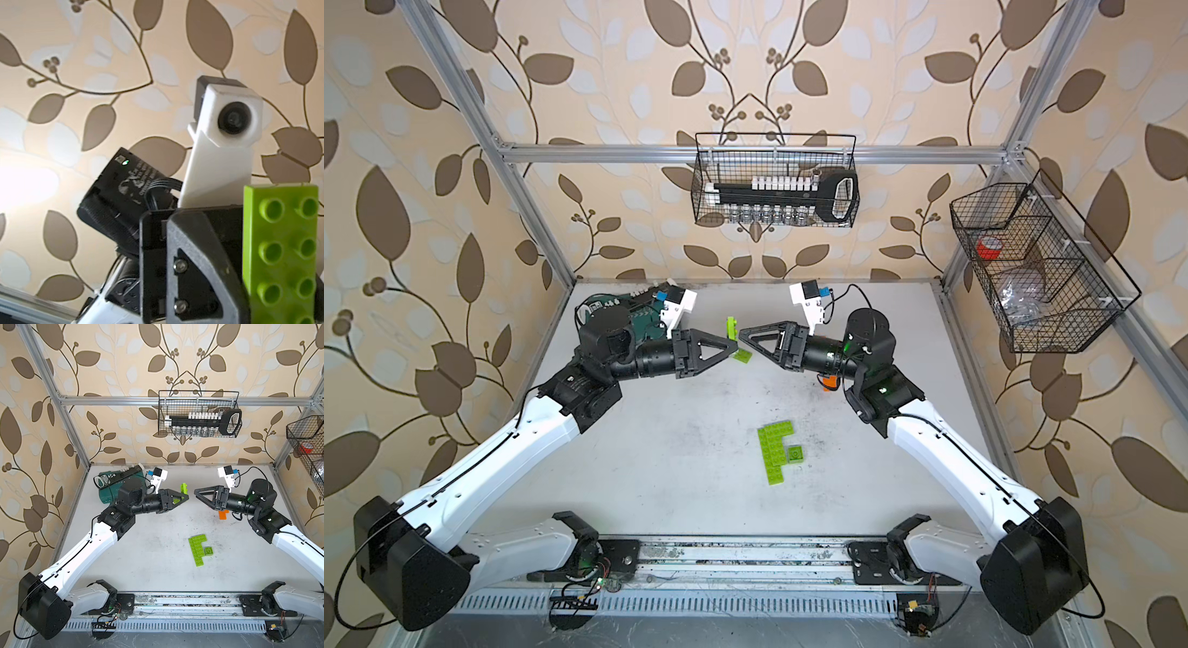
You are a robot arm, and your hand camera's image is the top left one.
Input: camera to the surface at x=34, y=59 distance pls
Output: Its depth is about 0.776 metres.
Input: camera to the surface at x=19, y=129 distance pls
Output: Its depth is about 0.810 metres.
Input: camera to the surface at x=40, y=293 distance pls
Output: Its depth is about 0.887 metres.
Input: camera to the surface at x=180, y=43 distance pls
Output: Its depth is about 0.712 metres.
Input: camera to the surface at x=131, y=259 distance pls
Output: Its depth is about 0.303 metres.
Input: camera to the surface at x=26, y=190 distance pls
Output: Its depth is about 0.837 metres.
